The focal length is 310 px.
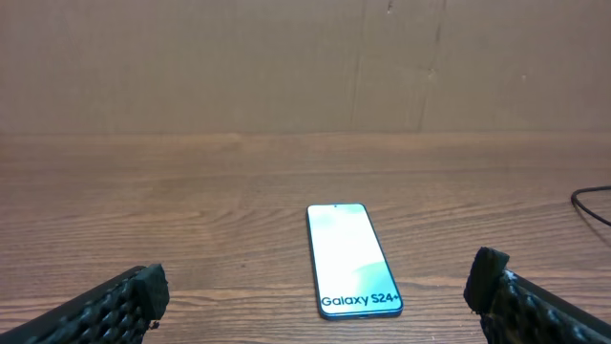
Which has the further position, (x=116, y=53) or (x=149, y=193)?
(x=116, y=53)

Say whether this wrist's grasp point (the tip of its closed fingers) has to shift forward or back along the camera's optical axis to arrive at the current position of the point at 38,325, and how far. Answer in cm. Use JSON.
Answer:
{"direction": "back", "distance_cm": 3.6}

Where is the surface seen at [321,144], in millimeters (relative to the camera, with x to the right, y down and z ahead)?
(27, -51, 572)

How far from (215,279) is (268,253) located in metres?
0.061

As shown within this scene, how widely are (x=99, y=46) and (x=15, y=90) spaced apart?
16.8 centimetres

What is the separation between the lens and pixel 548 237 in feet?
1.212

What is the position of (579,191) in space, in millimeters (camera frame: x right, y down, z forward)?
(406, 28, 456)

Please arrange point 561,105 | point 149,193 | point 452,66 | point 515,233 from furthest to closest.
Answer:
point 561,105, point 452,66, point 149,193, point 515,233

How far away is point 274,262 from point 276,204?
103 mm

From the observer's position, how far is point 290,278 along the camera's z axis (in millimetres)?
309

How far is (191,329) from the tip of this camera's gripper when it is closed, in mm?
214

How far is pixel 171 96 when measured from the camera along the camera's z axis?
1.821 feet

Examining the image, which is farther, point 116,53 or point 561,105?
point 561,105

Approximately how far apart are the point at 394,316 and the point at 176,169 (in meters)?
0.376

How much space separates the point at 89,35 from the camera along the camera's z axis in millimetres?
495

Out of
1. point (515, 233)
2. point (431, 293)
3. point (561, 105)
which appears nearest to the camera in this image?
point (431, 293)

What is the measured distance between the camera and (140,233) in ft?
1.174

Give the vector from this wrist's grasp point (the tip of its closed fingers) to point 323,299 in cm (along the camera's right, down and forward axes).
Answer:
(1.6, 8.2, 18.6)

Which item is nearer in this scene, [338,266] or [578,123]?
[338,266]

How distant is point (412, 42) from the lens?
55.8 centimetres

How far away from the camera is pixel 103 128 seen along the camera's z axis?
56.9 centimetres

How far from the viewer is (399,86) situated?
1.952 feet

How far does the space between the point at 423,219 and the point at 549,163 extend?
316 mm

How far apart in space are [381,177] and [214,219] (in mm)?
254

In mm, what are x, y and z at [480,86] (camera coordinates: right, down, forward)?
(346, -171, 611)

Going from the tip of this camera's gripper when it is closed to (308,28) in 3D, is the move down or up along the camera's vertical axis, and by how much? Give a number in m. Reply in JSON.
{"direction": "up", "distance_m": 0.280}

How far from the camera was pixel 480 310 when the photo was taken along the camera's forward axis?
9.2cm
